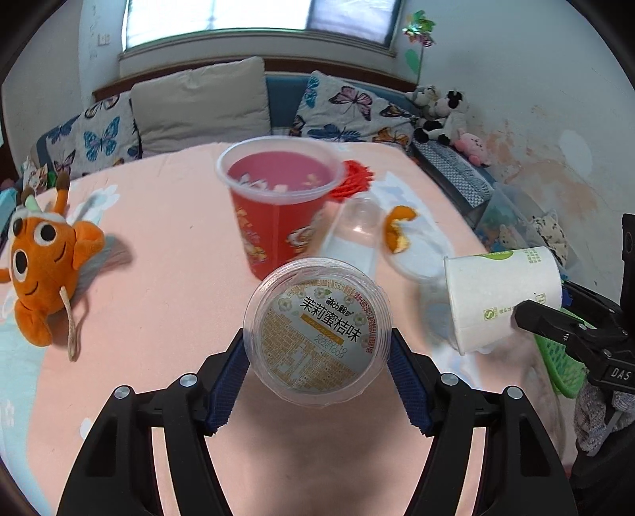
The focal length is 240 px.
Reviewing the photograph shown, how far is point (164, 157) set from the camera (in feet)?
1.140

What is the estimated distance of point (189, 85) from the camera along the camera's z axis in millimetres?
668

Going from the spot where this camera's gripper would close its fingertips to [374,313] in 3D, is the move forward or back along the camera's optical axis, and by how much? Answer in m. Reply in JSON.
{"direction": "back", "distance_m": 0.019}

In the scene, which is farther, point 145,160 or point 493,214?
point 493,214

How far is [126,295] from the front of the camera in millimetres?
192

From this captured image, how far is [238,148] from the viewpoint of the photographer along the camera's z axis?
0.168m

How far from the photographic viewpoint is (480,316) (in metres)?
0.131

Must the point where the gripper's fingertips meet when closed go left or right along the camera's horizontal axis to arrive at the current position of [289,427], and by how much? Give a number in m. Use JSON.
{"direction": "left", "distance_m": 0.020}

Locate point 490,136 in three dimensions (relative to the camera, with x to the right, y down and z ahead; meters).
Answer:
(0.880, -0.679, 0.867)

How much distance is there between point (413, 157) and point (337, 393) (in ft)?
4.307

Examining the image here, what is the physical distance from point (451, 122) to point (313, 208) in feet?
4.106

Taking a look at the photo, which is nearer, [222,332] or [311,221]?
[311,221]

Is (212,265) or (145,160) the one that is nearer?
(212,265)

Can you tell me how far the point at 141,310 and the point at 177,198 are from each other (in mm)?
169

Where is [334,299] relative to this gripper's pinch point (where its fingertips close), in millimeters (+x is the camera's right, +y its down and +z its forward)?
(8, -21, -17)

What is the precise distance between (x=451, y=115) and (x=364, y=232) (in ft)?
3.791

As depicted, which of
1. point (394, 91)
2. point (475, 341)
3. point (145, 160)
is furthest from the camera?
point (394, 91)

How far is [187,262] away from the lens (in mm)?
226

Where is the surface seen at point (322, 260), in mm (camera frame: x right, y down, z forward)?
(2, -5, 114)

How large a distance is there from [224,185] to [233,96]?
0.757m

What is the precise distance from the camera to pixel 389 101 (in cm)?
101.1

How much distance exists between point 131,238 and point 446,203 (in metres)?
0.489

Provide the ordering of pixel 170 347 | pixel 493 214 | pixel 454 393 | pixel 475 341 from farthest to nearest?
1. pixel 493 214
2. pixel 170 347
3. pixel 475 341
4. pixel 454 393

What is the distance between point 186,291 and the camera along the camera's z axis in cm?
20.7

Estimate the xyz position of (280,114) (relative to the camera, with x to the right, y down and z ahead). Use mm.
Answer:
(-165, -710, 948)

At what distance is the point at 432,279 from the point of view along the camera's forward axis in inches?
10.52

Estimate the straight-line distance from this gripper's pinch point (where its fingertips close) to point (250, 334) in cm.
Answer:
3.9
